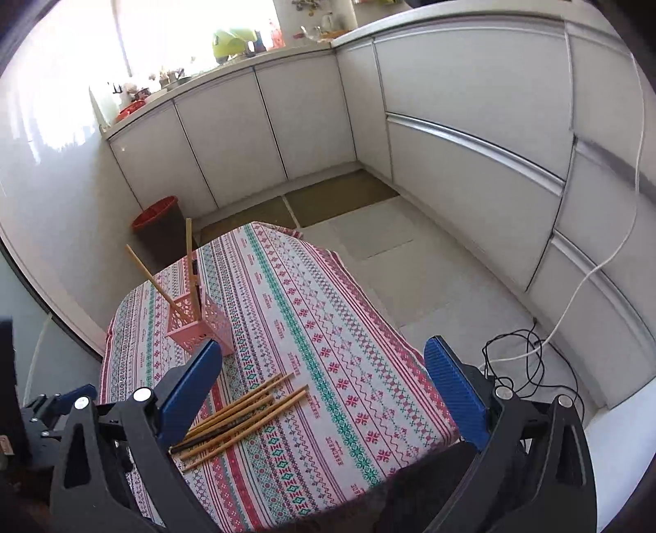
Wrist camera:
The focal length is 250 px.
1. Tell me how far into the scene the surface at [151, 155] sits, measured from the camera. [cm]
It's 92.8 centimetres away.
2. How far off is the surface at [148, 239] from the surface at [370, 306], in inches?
About 40.6 inches, straight-line.
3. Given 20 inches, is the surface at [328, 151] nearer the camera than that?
No
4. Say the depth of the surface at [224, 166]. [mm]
About 1116 millimetres.
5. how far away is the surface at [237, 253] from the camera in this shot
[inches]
The depth is 22.8 inches.
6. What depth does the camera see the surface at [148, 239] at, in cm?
93.6 centimetres, roughly.
